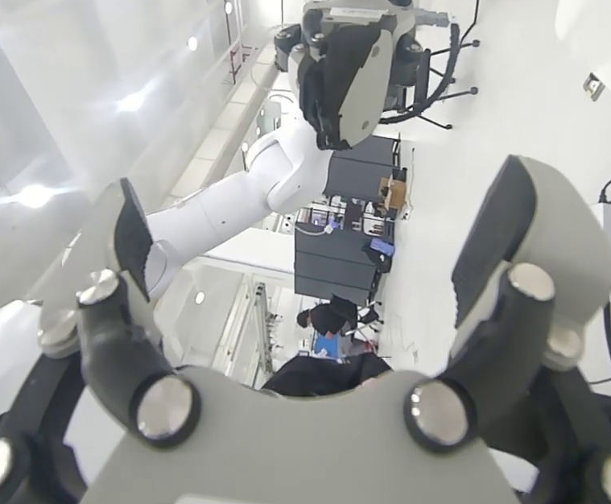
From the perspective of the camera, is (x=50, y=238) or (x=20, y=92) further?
(x=50, y=238)

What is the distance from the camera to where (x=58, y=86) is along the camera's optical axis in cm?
385.3

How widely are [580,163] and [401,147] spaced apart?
3.787m

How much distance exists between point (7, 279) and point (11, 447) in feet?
18.057

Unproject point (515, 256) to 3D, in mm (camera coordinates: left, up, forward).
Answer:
(-44, 0, 77)

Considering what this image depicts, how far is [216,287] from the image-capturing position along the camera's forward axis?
711.5 centimetres

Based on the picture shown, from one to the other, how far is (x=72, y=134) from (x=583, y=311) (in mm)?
5330

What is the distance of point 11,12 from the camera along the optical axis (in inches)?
124.36

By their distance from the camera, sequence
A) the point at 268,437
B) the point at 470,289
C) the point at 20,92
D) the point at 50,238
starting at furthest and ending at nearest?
the point at 50,238 → the point at 20,92 → the point at 470,289 → the point at 268,437

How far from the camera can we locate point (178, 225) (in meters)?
0.494

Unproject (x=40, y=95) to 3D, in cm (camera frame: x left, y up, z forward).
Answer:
(301.4, 177.2, 372.7)

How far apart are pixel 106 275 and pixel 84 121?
5.347m

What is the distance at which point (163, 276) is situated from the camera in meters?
0.530

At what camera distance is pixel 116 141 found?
485.7 centimetres

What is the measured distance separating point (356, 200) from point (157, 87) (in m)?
3.567

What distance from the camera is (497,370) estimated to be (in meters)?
0.068

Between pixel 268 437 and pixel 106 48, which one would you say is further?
pixel 106 48

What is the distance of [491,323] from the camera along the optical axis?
0.072m

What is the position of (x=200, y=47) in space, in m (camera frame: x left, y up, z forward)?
(1.904, 3.651, 5.676)

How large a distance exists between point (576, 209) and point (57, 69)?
16.984 ft

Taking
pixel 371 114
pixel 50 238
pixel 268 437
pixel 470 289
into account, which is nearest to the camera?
pixel 268 437

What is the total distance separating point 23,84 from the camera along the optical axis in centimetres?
354.8

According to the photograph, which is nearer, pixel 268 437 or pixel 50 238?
pixel 268 437
